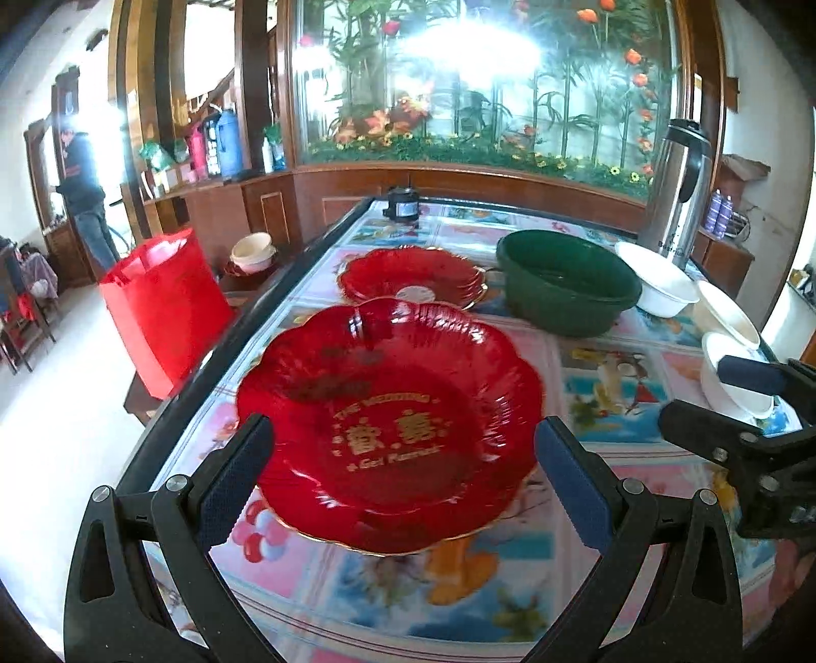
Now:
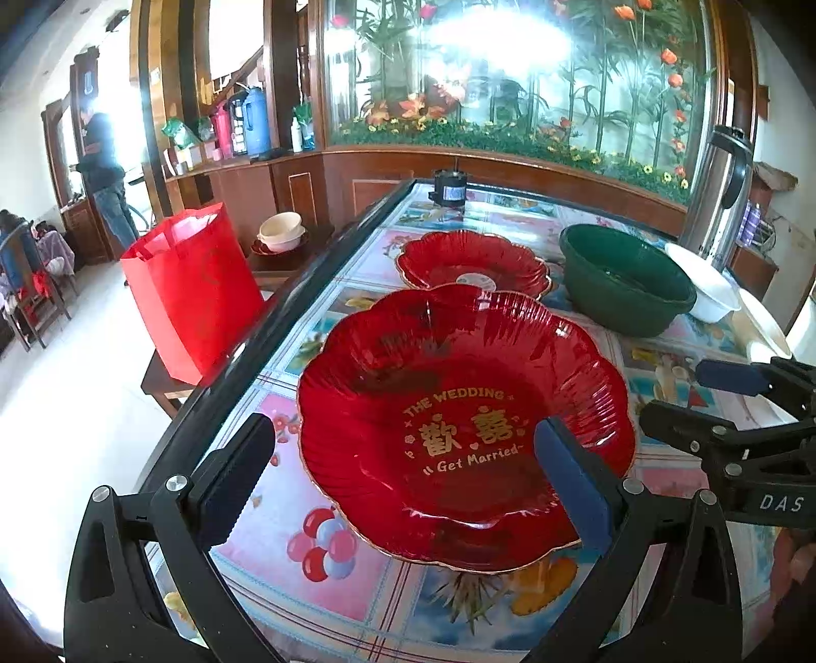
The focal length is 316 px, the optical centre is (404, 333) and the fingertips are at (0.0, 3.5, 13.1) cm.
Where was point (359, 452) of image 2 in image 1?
[291, 452]
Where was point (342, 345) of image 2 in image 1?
[278, 358]
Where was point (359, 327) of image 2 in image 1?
[294, 341]
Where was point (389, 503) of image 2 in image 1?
[316, 497]
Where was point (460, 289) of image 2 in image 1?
[388, 303]
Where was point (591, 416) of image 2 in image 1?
[506, 416]
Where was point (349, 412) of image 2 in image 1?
[283, 417]
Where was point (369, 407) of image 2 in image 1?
[302, 412]
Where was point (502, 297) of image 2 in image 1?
[424, 308]
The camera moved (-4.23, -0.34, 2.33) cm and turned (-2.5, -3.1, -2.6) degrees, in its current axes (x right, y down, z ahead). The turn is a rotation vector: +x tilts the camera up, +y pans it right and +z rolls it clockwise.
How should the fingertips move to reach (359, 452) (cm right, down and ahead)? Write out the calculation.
Same point in image 1: (291, 452)
Lens distortion: too large to triangulate
Depth ≈ 17.5 cm
Right of the camera ≈ -2.6 cm
Down from the camera ≈ 7.0 cm
Offset = (right, down, depth) - fingertips = (-2.6, 7.0, 17.5) - (0.0, 3.5, 13.1) = (-2.6, 3.5, 4.4) cm
Is that point where the fingertips would close? no
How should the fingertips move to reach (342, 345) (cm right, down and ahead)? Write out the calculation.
Same point in image 1: (278, 358)
Lens distortion: too large to triangulate
Depth ≈ 20.4 cm
Right of the camera = (x - centre x) * depth / focal length = (342 - 404) * 20.4 / 316 = -4.0 cm
Down from the camera = (y - centre y) * depth / focal length = (345 - 333) * 20.4 / 316 = 0.8 cm
Offset = (right, down, depth) - fingertips = (-4.0, 0.8, 20.4) - (0.0, 3.5, 13.1) = (-4.0, -2.7, 7.3) cm
Is that point where the fingertips would close? no
